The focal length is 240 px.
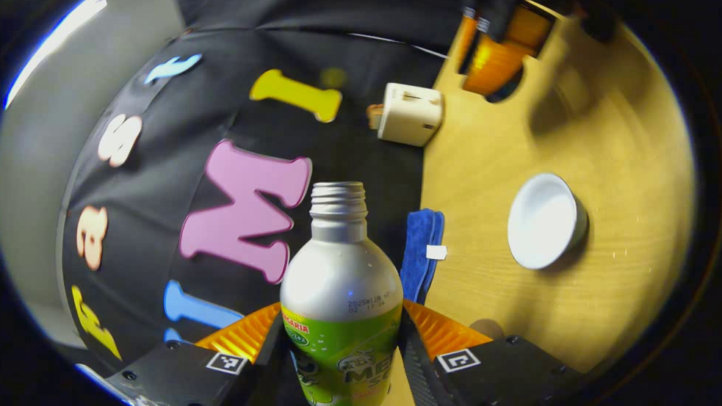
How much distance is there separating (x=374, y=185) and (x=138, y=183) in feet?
2.234

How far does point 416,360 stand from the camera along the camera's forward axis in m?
0.077

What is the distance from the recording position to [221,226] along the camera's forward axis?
45.5 cm

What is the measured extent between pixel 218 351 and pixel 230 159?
21.43 inches

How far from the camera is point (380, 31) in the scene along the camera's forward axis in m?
0.510

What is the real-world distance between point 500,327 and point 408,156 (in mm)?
529

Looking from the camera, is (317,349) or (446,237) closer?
(317,349)

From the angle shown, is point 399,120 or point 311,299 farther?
point 399,120

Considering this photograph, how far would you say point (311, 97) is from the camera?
0.599 m

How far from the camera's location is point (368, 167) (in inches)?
23.01

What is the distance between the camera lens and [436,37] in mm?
508

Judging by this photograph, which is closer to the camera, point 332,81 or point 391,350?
point 391,350

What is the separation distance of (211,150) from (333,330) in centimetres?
60.4

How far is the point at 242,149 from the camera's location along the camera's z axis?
1.710 feet

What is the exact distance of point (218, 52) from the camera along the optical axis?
1.781ft

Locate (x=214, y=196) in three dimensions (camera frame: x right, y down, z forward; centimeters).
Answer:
(-34.2, -1.4, 47.3)

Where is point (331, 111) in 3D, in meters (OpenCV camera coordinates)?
(-0.077, -0.286, 0.595)

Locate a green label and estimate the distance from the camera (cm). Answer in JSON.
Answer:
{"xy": [344, 363], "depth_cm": 8.7}
